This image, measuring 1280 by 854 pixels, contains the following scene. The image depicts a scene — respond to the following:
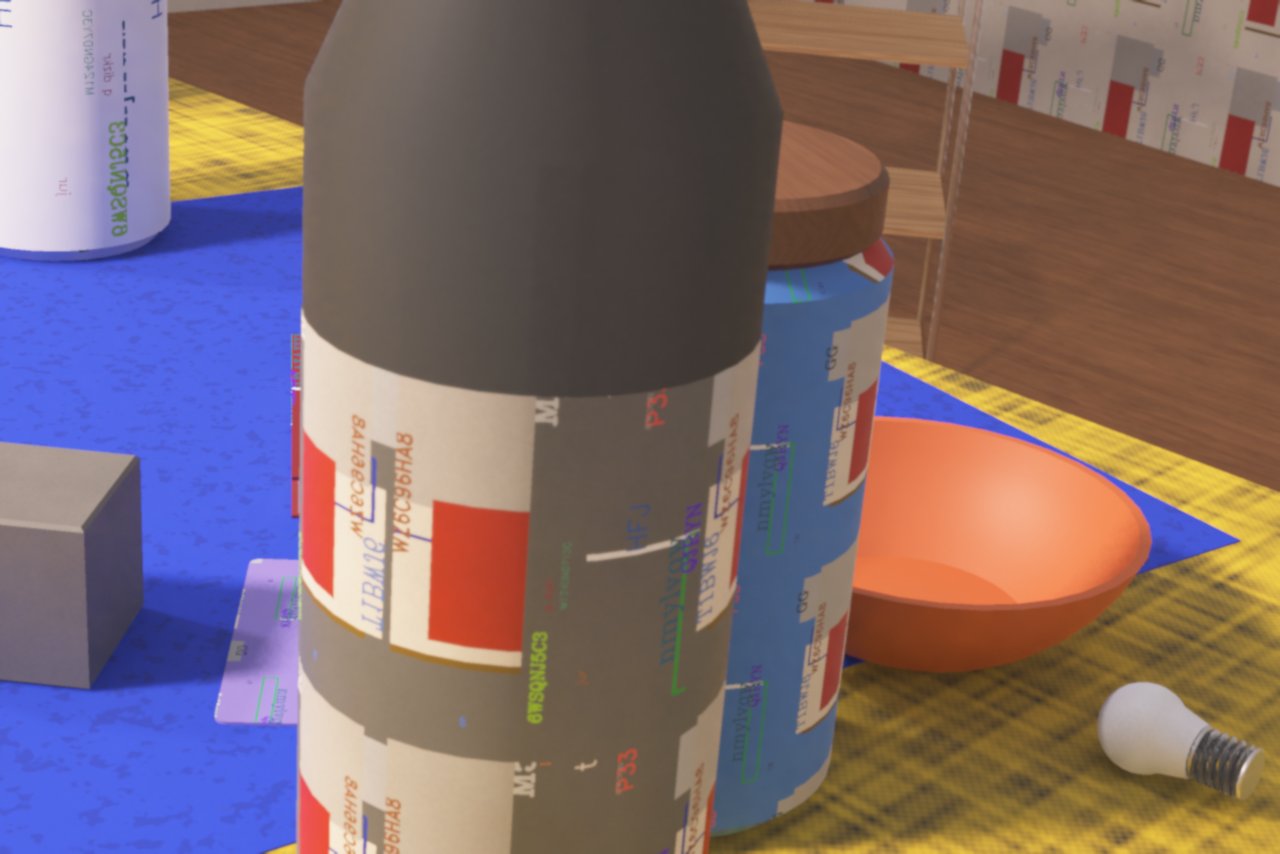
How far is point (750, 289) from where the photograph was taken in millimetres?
320

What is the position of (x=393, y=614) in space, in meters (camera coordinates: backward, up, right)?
(-0.324, -0.030, -0.039)

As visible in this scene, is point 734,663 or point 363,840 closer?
point 363,840

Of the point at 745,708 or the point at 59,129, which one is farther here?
the point at 59,129

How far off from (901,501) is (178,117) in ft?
1.702

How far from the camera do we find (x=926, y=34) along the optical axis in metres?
2.482

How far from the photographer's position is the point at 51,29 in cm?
74.5

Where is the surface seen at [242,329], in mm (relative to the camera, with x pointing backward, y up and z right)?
(-733, 35, -143)

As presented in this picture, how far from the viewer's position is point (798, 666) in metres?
0.448

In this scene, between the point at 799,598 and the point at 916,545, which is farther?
the point at 916,545

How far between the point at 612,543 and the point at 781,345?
0.105m

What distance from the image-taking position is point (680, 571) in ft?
1.075

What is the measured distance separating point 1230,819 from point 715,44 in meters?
0.271

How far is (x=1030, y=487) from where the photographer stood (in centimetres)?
59.2

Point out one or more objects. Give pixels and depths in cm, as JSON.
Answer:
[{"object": "bulb", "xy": [1174, 741], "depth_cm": 48.9}]

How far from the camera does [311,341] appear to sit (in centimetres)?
32.4

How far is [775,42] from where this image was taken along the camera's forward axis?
2.378 meters

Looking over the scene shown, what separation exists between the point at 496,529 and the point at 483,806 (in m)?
0.050
